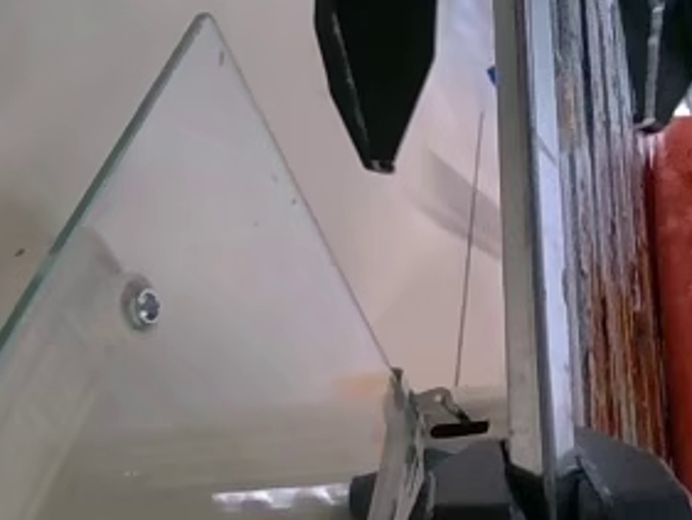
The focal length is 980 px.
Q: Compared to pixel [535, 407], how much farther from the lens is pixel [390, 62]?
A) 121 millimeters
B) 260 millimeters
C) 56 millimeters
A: A
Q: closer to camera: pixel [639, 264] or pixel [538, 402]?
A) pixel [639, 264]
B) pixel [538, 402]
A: B
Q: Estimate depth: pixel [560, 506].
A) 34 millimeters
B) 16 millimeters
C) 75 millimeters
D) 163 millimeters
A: C
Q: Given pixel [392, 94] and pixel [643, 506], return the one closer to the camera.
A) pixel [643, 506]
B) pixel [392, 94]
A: A
